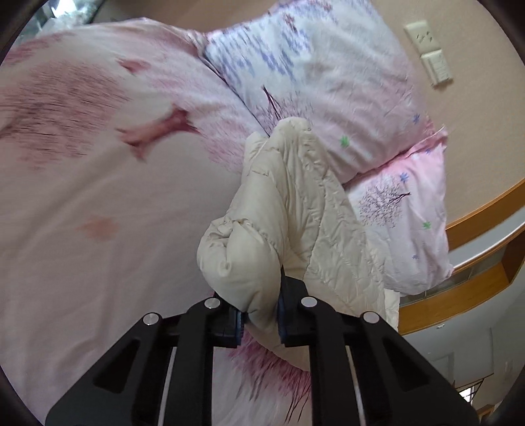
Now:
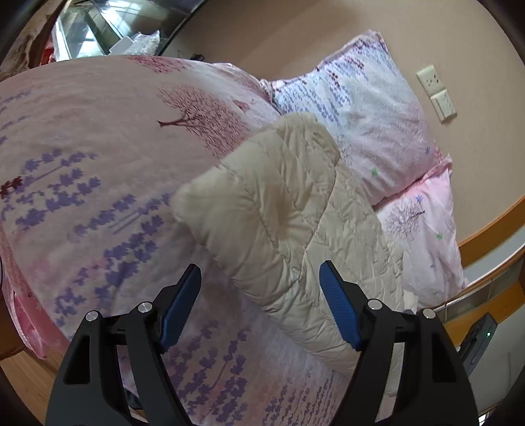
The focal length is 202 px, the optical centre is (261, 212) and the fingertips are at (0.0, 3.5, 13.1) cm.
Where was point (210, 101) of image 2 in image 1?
[68, 74]
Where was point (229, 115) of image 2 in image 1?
[97, 85]
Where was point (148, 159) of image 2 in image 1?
out of view
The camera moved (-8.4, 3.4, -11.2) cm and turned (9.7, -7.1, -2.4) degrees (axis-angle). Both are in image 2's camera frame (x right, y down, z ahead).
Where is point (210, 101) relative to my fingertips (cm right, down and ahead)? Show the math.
Match in image 1: (68, 74)
Lens distortion: too large to triangulate
Estimated depth ≈ 22.6 cm
Right of the camera ≈ -6.6 cm
Down from the camera ≈ -14.3 cm
From the fingertips = (right, down, depth) − fingertips = (-6.6, -14.3, 22.6) − (0.0, 3.5, 13.1) = (-6.6, -17.8, 9.5) cm
Would closing now pinch that exact spot? no
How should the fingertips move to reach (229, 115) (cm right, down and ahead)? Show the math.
Match in image 1: (97, 85)
Lens distortion: too large to triangulate
Estimated depth ≈ 24.7 cm
Right of the camera ≈ -4.2 cm
Down from the camera ≈ -13.1 cm
From the fingertips = (right, down, depth) − fingertips = (-4.2, -13.1, 24.7) − (0.0, 3.5, 13.1) = (-4.2, -16.6, 11.6) cm
Would closing now pinch that exact spot? no
